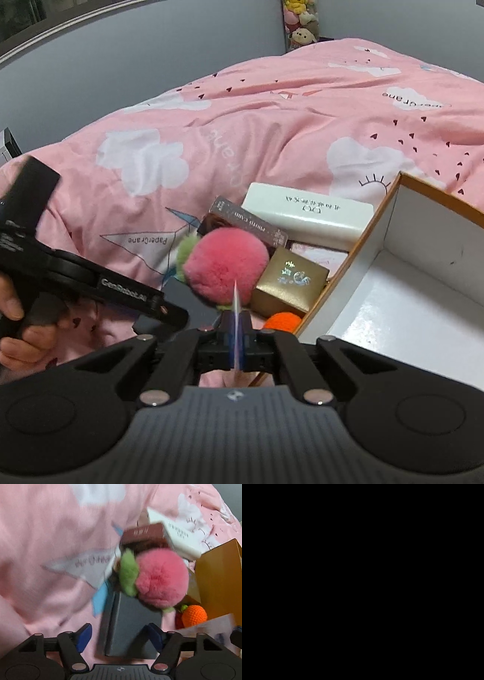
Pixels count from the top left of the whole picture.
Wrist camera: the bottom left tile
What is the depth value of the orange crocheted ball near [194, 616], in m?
About 0.186 m
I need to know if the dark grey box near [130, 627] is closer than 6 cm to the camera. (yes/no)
No
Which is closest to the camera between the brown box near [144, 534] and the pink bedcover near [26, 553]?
The pink bedcover
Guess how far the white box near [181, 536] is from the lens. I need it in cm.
About 23.8 cm
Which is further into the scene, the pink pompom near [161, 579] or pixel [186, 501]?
Pixel [186, 501]
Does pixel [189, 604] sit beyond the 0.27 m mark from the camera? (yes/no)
No
